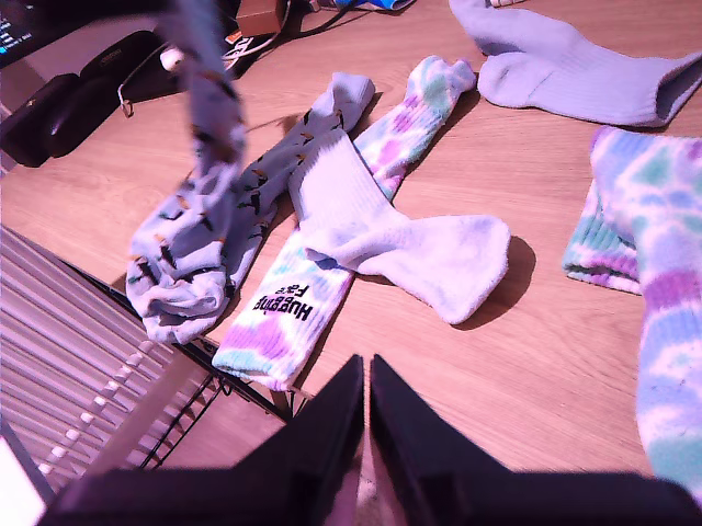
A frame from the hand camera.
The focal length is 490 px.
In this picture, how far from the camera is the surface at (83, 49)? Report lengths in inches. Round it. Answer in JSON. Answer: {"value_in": 37}
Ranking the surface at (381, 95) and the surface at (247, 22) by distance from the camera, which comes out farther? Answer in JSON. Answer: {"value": "surface at (247, 22)"}
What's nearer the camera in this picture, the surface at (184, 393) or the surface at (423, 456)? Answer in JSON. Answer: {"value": "surface at (423, 456)"}
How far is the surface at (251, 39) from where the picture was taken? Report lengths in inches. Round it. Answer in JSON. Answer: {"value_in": 27}
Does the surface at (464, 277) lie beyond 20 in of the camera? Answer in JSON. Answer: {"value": false}
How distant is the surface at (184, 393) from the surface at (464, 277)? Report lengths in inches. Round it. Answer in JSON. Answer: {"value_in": 53}
